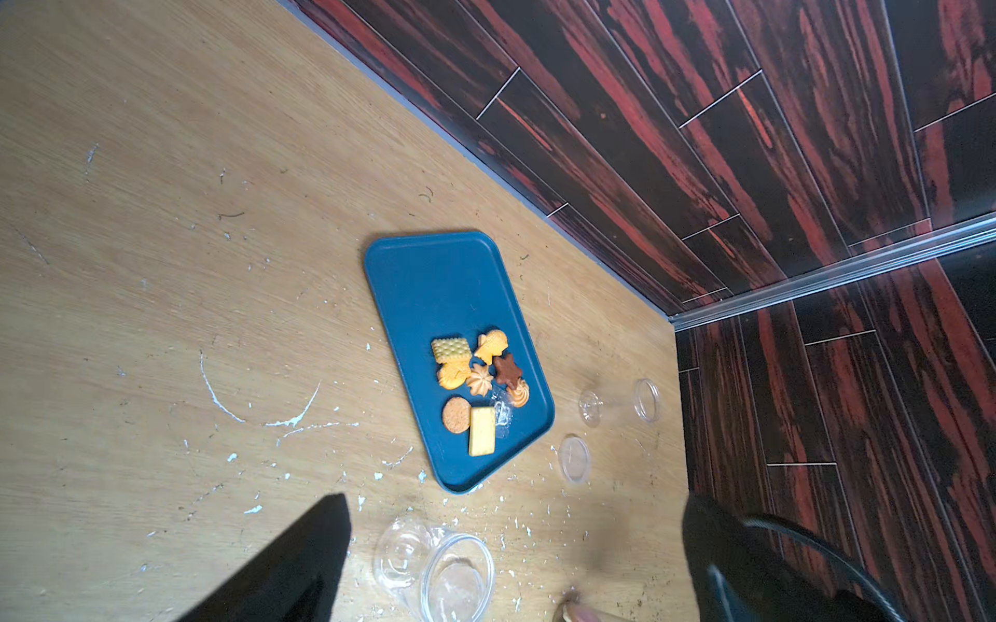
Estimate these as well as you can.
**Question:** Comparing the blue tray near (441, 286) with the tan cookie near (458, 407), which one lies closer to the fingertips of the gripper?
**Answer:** the tan cookie

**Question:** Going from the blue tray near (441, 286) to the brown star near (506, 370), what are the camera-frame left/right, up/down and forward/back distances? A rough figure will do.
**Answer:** right 91 millimetres, down 111 millimetres and forward 12 millimetres

